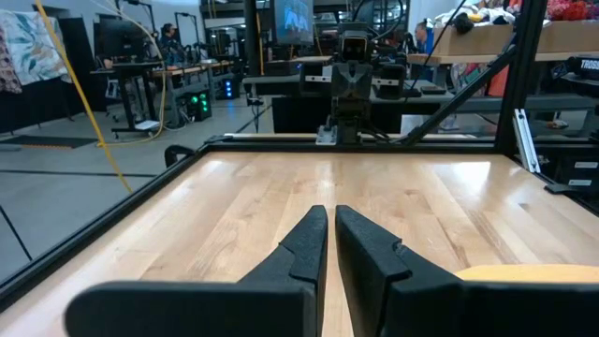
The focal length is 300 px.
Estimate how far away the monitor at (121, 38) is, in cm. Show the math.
True span ≈ 45.0 cm
Edges: (119, 56), (123, 21)
Span in pixels = √((123 − 119)² + (56 − 21)²) = 35 px
Distance from the camera = focal length × true span / span in pixels = 300 × 45.0 / 35 = 385.7 cm
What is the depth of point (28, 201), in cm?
242.9
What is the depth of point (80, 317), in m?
0.037
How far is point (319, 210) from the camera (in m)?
0.102
